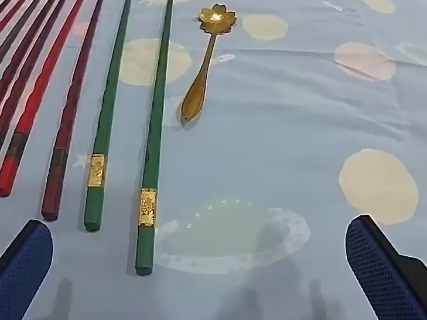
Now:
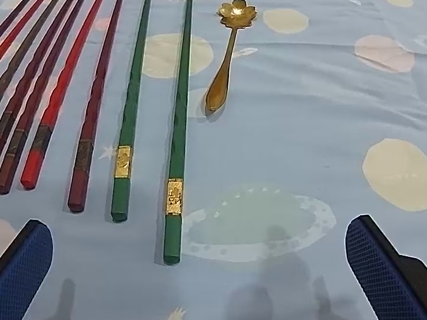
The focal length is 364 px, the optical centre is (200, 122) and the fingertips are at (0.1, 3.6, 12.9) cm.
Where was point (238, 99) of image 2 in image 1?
[215, 107]
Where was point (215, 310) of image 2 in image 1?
out of view
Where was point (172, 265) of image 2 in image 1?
[144, 276]
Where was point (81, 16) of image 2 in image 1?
[60, 19]
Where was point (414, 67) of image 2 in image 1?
[395, 75]
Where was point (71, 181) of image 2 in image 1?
[45, 189]
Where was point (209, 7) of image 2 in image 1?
[188, 12]
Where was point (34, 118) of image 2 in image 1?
[10, 124]
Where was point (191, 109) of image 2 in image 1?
[167, 117]
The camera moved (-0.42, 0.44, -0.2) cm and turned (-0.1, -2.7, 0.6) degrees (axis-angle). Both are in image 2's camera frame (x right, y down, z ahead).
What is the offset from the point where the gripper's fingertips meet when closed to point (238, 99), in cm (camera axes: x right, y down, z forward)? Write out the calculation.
Match in image 1: (215, 107)
Lens distortion: small
Corrected for the turn = (215, 107) rotated by (0.1, 2.7, -0.6) degrees = (232, 106)
Parallax in y = 106 - 99 = 7 px, too small to triangulate
Depth by eye ≈ 21.3 cm
Right of the camera = (x - centre x) · depth / focal length = (238 - 200) · 21.3 / 364 = 2.2 cm
Down from the camera = (y - centre y) · depth / focal length = (99 - 122) · 21.3 / 364 = -1.3 cm
From the fingertips = (right, down, depth) - fingertips = (2.2, -1.3, 21.3) - (0.1, 3.6, 12.9) = (2.1, -4.9, 8.4) cm
If I closed now, would that point be between the fingertips? no
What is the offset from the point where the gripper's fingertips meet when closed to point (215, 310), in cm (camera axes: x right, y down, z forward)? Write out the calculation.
Match in image 1: out of view, so can't triangulate
Depth by eye ≈ 13.2 cm
Right of the camera ≈ 0.6 cm
Down from the camera ≈ 7.6 cm
From the fingertips = (right, down, depth) - fingertips = (0.6, 7.6, 13.2) - (0.1, 3.6, 12.9) = (0.5, 4.0, 0.3) cm
If I closed now, would that point be between the fingertips? no
